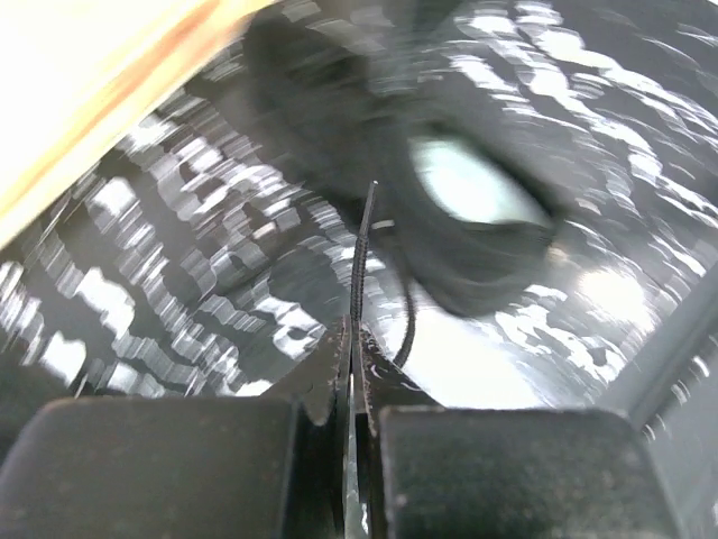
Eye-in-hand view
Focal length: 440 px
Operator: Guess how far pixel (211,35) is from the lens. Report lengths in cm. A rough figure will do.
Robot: 35
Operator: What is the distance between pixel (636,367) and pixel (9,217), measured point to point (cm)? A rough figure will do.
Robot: 47
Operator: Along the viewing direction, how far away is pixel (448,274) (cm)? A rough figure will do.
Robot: 28
